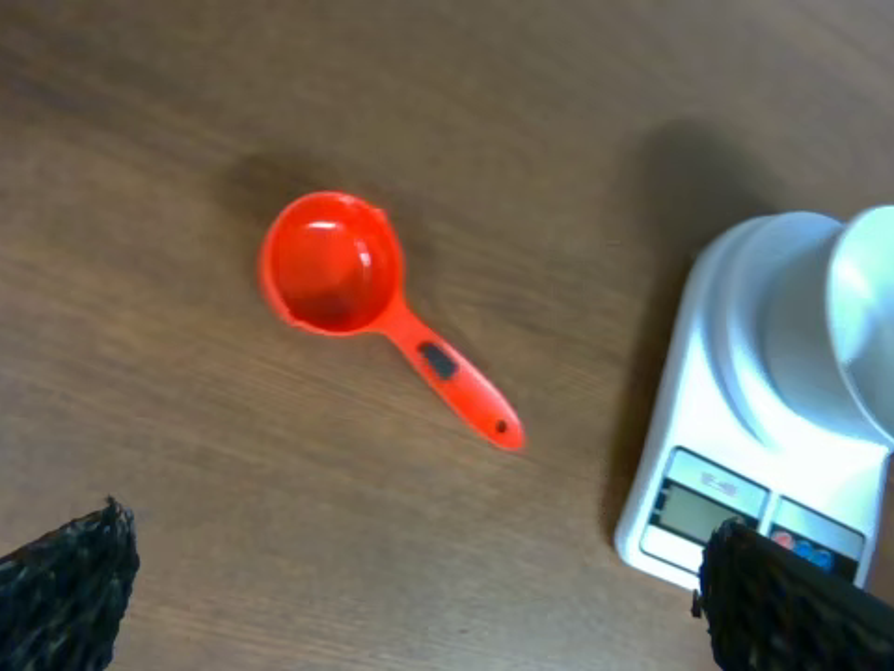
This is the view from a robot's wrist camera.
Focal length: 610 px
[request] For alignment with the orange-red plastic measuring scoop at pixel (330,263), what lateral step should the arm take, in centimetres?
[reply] Left: 4.3 centimetres.
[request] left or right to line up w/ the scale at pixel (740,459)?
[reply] Right.
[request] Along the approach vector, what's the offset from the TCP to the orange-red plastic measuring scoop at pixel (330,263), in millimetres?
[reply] 182 millimetres.
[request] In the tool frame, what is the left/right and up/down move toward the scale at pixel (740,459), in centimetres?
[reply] Right: 16.0 centimetres; down: 12.0 centimetres.
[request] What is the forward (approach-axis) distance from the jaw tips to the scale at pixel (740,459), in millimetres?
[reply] 180 millimetres.
